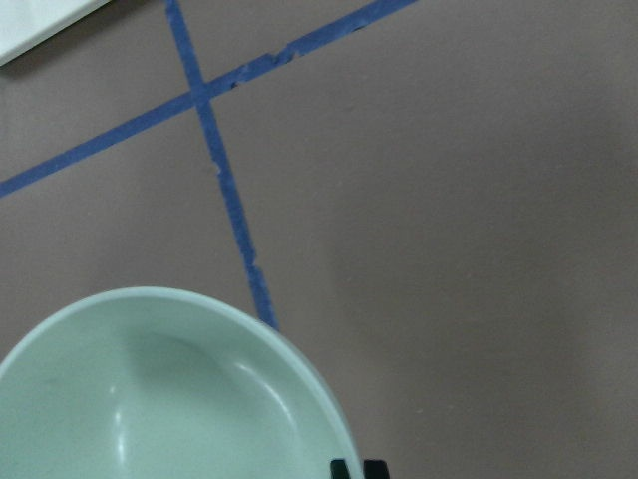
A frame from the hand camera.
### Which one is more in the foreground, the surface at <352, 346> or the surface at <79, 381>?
surface at <79, 381>

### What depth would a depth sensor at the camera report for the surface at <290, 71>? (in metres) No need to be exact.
0.25

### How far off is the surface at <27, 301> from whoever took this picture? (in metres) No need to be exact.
0.30

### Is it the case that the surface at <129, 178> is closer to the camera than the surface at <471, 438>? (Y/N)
N

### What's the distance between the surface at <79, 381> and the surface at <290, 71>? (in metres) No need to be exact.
0.18

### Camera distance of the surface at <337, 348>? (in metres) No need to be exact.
0.24

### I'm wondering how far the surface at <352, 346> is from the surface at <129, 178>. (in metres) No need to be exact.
0.16

